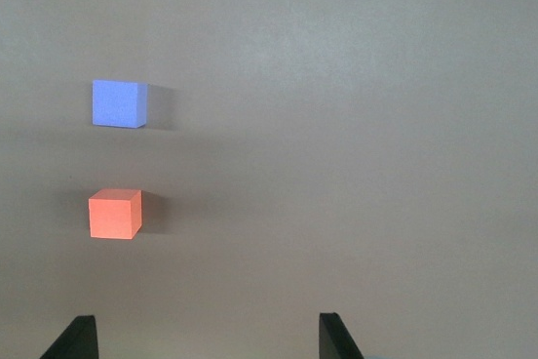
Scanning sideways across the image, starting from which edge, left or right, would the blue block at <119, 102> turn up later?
Right
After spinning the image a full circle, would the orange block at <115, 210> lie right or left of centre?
Left
